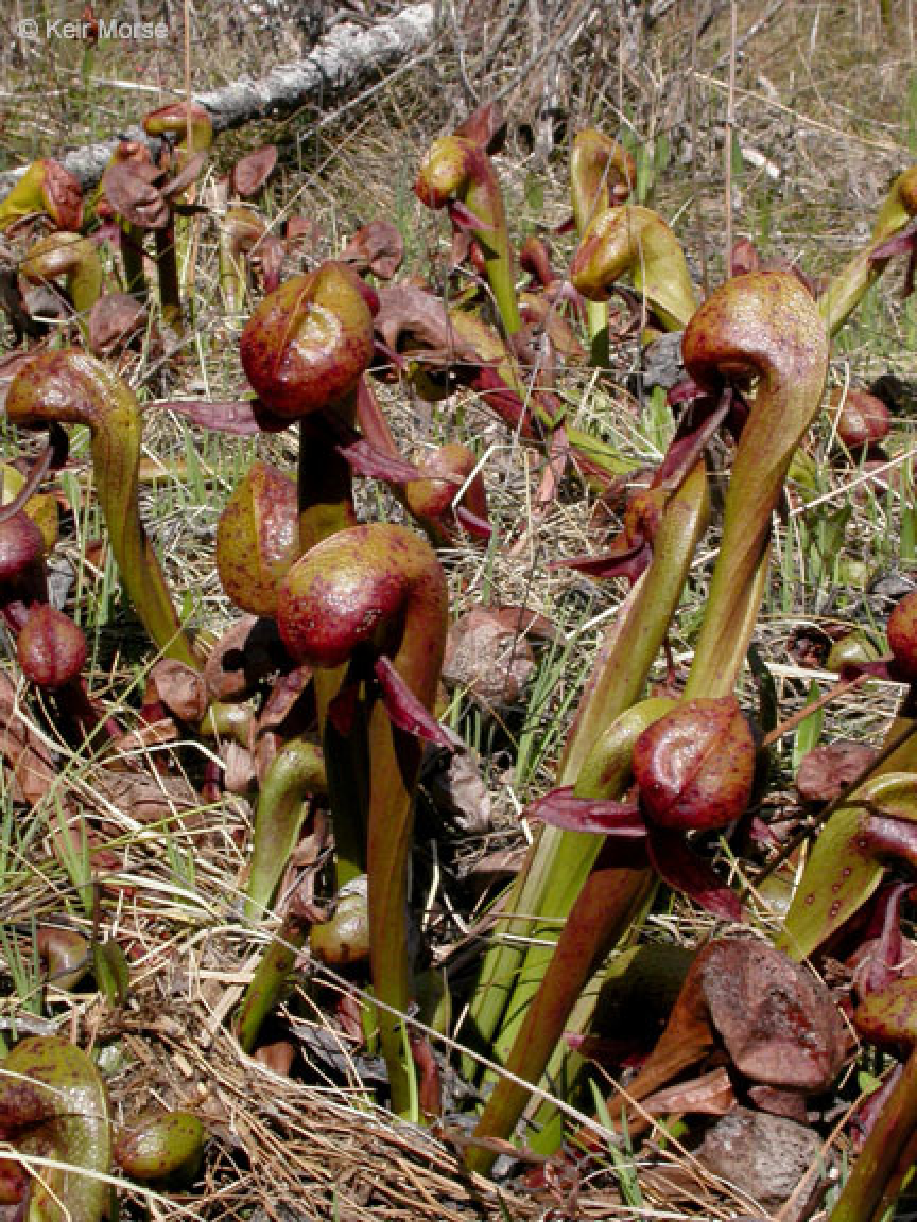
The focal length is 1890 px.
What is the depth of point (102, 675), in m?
1.484
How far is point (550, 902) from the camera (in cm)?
111.0
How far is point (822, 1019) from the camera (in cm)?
100.8
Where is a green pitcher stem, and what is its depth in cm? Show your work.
Pixel: (591, 722)
Edge pixels: (480, 1036), (701, 463)
Span in pixels = √((701 − 480)² + (1036 − 463)²) = 614 px
Real span ≈ 35.0 cm
Depth = focal length × real span ÷ span in pixels = 1890 × 35.0 ÷ 614 = 107.7 cm
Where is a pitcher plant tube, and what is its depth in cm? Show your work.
Pixel: (393, 694)
Edge pixels: (364, 529), (406, 1106)
Span in pixels = √((406 − 364)² + (1106 − 529)²) = 579 px
Real span ≈ 29.3 cm
Depth = focal length × real span ÷ span in pixels = 1890 × 29.3 ÷ 579 = 95.6 cm
